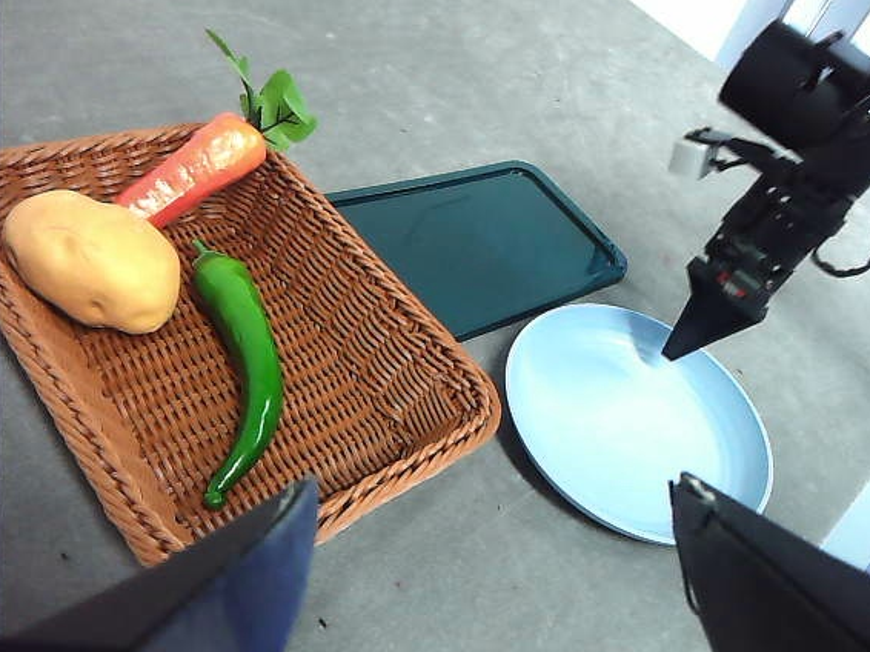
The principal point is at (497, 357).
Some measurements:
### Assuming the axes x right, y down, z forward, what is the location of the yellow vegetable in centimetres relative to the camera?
(-21.2, -5.4, 36.0)

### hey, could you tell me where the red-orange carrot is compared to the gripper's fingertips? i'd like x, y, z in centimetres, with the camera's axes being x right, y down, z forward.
(-16.8, -15.8, 30.7)

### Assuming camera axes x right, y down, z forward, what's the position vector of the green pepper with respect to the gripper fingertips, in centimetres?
(-15.8, -7.0, 27.5)

